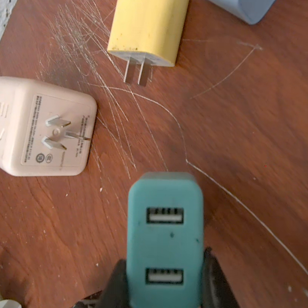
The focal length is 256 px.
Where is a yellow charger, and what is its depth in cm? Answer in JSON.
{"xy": [148, 19], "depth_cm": 13.7}
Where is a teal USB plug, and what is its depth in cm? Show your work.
Position in the image: (163, 220)
Edge pixels: (127, 241), (203, 243)
Apparent span = sqrt((203 - 127)**2 + (243 - 241)**2) = 76 px
True span ~ 2.4 cm
Depth = focal length * true span / apparent span = 256 * 2.4 / 76 = 8.1 cm
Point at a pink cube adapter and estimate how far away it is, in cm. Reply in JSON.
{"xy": [37, 128], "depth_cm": 15.8}
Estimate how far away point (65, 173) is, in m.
0.18
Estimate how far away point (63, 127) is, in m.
0.17
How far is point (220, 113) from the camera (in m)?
0.13
